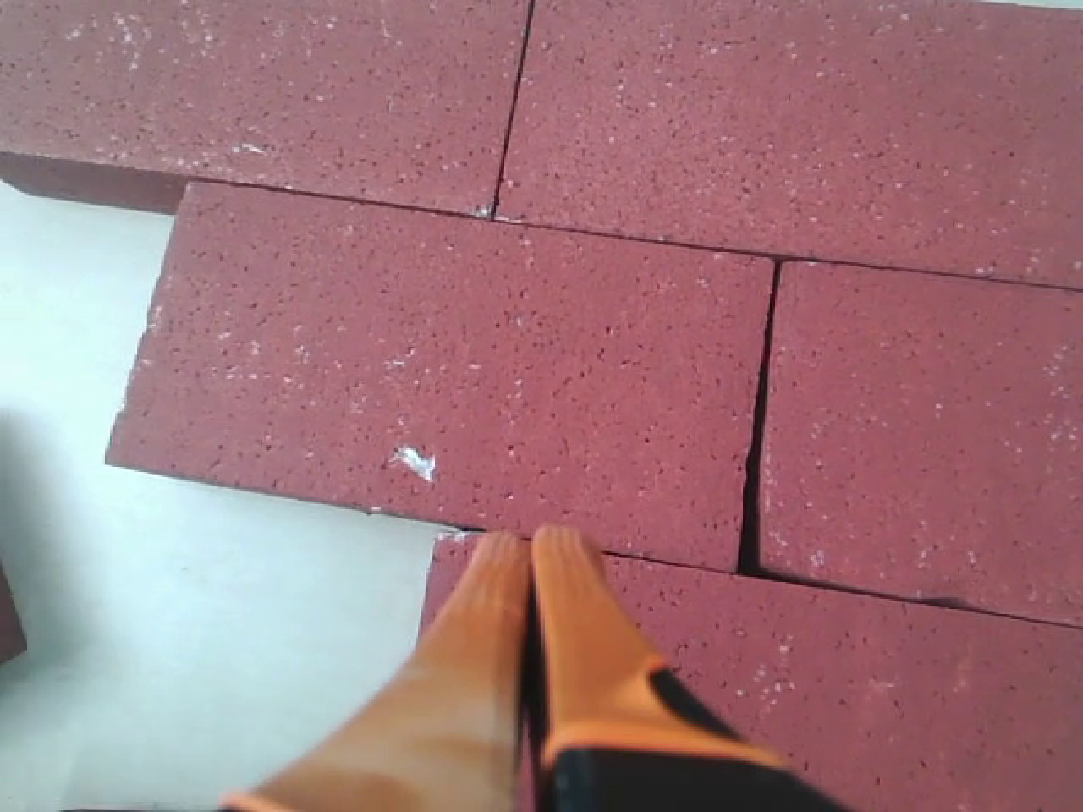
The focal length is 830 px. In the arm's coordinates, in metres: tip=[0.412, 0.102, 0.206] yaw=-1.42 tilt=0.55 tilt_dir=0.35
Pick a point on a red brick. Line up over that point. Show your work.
Red brick: pixel (923, 440)
Spot straight below the gripper: (587, 552)
Offset right in the picture ~ 0.118 m
Offset up in the picture ~ 0.042 m
Picture right, in the arm's axes = (cos(yaw), sin(yaw)) = (cos(-1.42), sin(-1.42)) = (0.150, -0.989)
Picture up, in the arm's axes = (-sin(yaw), cos(yaw)) = (0.989, 0.150)
Move = offset right * picture right + offset up * picture up = 0.118 * (0.150, -0.989) + 0.042 * (0.989, 0.150) = (0.059, -0.110) m
Goal = tip + move = (0.412, 0.102) + (0.059, -0.110) = (0.471, -0.008) m
Distance to move = sqrt(0.059**2 + (-0.110)**2) = 0.125 m
Lined up already (within 0.02 m)? 0.125 >= 0.02, so no
